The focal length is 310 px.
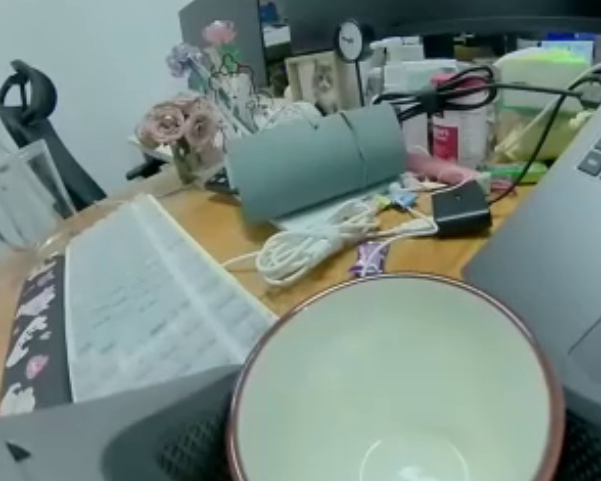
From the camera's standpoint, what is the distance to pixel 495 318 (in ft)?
0.26

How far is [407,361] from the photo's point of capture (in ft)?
0.30

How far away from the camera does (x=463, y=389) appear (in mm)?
79

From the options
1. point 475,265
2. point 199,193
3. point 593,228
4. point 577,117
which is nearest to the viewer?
point 593,228

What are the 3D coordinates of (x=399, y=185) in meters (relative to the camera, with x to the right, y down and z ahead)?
(0.108, -0.062, 0.328)

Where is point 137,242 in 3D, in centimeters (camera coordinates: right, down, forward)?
(-16.8, 0.3, 32.4)

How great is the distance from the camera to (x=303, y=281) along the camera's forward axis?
0.25 meters

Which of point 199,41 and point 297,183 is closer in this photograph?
point 297,183

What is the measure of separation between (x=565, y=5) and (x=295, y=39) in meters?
0.51

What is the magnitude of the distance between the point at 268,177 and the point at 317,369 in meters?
0.23

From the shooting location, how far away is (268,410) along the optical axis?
91 millimetres

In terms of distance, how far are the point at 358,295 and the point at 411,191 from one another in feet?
0.84

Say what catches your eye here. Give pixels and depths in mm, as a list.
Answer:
- white cup [391,420]: 87 mm

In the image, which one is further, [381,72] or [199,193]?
[199,193]

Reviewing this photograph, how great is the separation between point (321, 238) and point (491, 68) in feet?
0.85

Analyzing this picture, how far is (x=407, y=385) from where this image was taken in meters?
0.09

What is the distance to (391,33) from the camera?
0.42m

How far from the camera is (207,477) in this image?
0.293 ft
